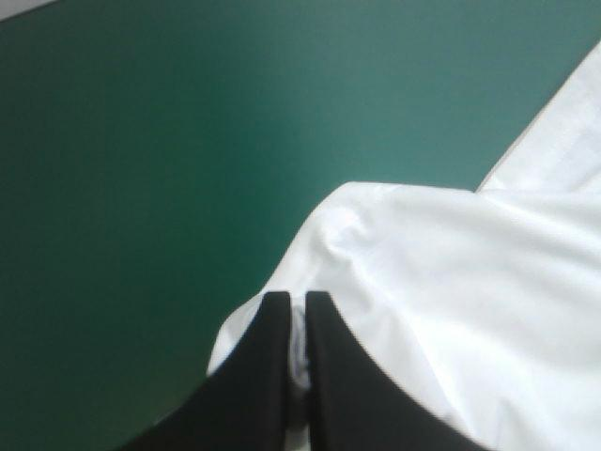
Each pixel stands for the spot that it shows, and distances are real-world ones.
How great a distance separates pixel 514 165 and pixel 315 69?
128 mm

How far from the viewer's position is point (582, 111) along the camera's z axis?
0.25 metres

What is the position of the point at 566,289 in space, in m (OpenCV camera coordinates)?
(0.130, 0.042, 0.226)

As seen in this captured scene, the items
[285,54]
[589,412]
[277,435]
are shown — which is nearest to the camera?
[277,435]

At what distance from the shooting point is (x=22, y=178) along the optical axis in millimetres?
303

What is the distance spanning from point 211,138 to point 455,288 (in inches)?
6.52

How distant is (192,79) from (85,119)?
0.07 metres

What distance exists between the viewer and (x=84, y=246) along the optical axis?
284 mm

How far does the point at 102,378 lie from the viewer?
261 millimetres

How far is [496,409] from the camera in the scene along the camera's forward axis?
21.6cm

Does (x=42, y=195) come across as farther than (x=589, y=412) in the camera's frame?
Yes

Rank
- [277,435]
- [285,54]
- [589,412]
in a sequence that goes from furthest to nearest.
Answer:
1. [285,54]
2. [589,412]
3. [277,435]

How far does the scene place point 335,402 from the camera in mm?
70

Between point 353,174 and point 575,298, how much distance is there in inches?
4.95

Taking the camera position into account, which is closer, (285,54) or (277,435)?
(277,435)

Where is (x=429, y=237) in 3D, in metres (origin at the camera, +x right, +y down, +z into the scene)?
(0.069, 0.018, 0.240)

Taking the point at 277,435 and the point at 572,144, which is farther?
the point at 572,144

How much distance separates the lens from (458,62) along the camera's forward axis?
275 millimetres

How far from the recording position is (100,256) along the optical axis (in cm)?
28.0

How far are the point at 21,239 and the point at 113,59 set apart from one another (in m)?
0.13

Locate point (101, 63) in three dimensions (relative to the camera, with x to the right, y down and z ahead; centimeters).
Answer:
(-13.1, -9.4, 31.5)

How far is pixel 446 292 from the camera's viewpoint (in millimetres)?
234

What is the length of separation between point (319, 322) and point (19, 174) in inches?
11.03
